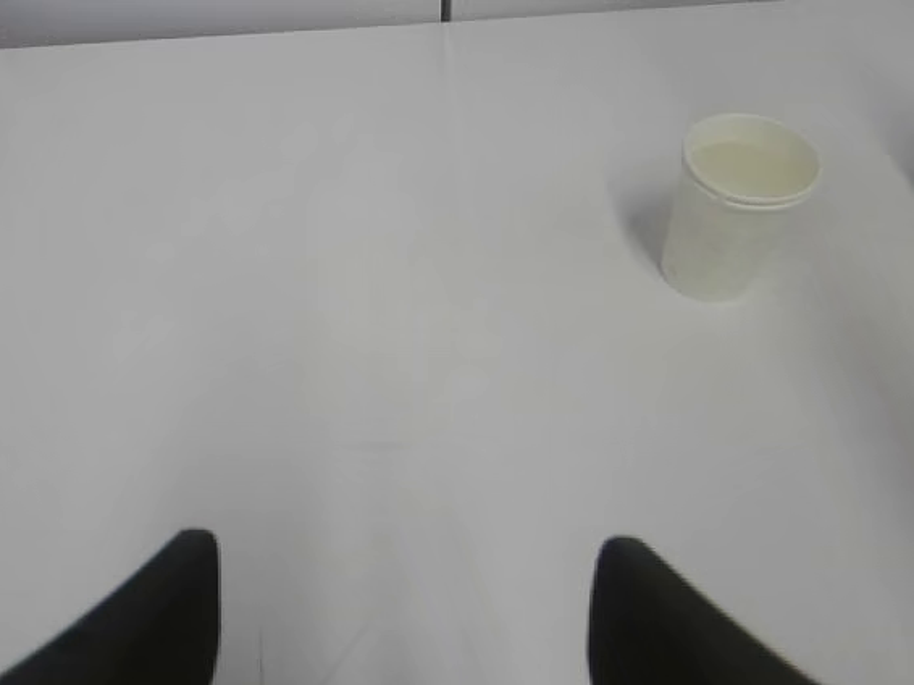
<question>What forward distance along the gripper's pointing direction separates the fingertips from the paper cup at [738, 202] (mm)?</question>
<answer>302</answer>
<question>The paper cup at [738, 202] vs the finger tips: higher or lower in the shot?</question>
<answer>higher</answer>
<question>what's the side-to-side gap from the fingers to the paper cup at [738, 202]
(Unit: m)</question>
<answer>0.167 to the right</answer>
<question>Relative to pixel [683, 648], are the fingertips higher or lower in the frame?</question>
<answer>higher</answer>
